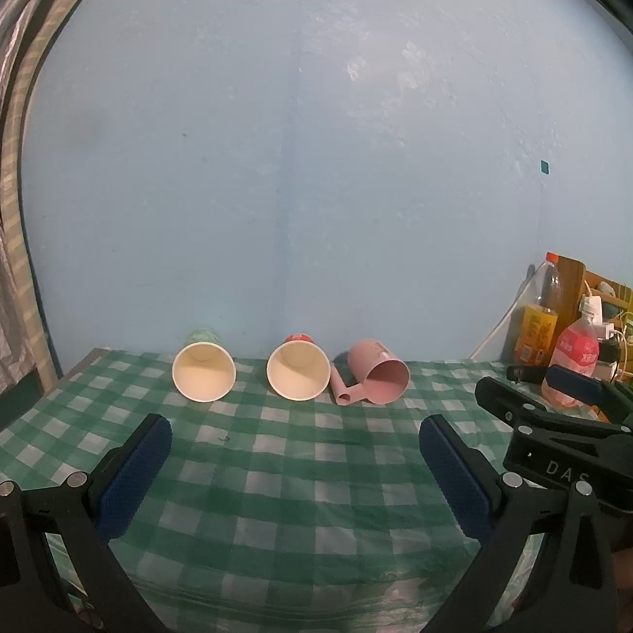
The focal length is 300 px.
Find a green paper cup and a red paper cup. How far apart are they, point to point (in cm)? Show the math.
Green paper cup: at (203, 371), depth ≈ 42.5 cm
Red paper cup: at (298, 369), depth ≈ 44.0 cm
Gap across the image ≈ 14.0 cm
Depth gap = 44.0 - 42.5 = 1.5 cm
Distance = √(gap across the image² + depth gap²) = √(14.0² + 1.5²) = 14.1 cm
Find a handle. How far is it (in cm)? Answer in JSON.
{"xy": [345, 394], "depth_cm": 41.6}
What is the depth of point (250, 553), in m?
0.191
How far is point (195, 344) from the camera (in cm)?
37.6
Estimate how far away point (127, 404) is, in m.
0.359
